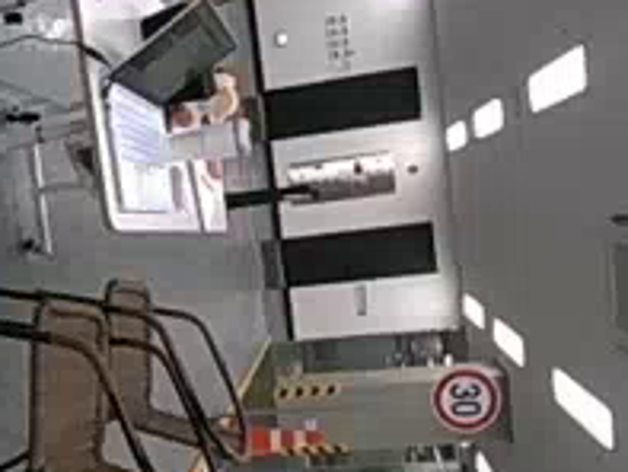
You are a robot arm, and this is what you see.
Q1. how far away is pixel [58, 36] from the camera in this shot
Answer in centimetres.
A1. ~299.2 cm

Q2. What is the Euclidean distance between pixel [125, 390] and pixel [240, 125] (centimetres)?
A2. ~86.2 cm

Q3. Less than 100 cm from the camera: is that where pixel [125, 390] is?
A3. no

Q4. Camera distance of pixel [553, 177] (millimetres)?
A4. ~5875 mm

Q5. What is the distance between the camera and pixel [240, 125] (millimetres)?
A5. ~1737 mm

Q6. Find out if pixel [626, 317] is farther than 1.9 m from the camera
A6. yes

